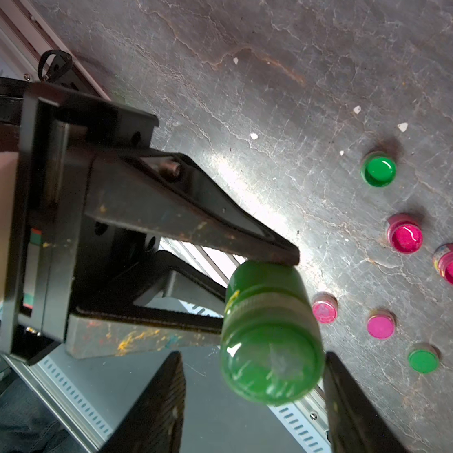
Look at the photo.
- Which vertical rule-of-thirds line is the loose pots at <405, 235> farther from: right or left?
- left
- On a centred gripper, which side is a bumper pad against the loose pots at <405, 235> least needed, right or left?
- left
